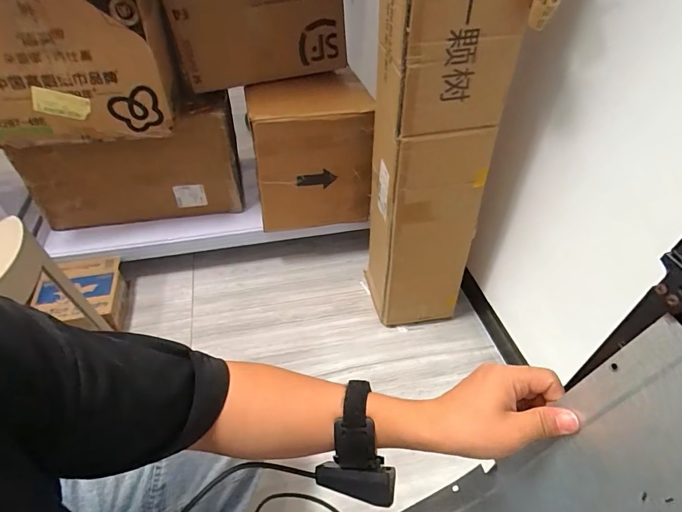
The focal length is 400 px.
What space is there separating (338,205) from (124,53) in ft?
1.904

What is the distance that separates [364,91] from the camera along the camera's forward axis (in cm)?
101.0

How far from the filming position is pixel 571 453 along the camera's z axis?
30.8 cm

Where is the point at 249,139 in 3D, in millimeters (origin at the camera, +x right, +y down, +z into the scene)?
(-390, -499, 1699)

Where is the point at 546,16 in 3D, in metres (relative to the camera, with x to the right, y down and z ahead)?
(0.304, -0.353, 0.586)

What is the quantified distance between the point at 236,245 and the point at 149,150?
1.095ft

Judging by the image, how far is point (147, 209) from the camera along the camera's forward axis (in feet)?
3.556

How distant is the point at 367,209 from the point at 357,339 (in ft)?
1.169

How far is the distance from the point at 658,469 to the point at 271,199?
0.929 meters

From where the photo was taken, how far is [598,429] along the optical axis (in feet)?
0.944

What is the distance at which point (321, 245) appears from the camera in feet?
4.170

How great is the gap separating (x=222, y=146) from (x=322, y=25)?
389 millimetres

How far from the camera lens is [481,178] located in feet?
2.629

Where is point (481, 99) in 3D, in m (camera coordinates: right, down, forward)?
(0.244, -0.272, 0.689)

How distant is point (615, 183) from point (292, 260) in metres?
0.841

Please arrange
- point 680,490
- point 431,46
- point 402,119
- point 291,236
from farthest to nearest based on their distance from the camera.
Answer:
point 291,236
point 402,119
point 431,46
point 680,490

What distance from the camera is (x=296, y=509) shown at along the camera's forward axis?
75.6cm

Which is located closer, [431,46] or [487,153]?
[431,46]

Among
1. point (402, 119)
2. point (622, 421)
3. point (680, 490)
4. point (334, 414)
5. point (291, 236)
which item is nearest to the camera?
point (680, 490)

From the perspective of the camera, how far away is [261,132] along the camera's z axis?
3.003 feet

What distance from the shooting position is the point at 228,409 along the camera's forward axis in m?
0.345

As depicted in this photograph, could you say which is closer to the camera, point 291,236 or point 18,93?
point 18,93

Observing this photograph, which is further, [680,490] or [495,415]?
[495,415]
